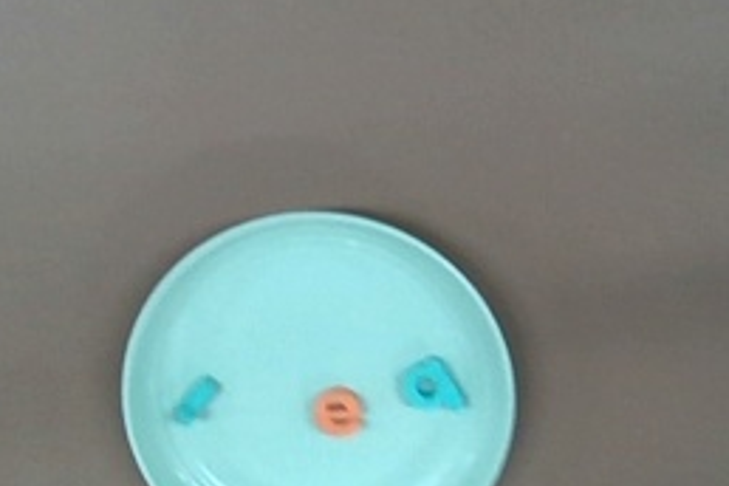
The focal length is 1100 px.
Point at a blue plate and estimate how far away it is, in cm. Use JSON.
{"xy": [315, 363], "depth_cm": 57.0}
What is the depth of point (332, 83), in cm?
53.8
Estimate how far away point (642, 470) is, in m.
0.578
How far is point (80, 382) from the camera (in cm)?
58.5
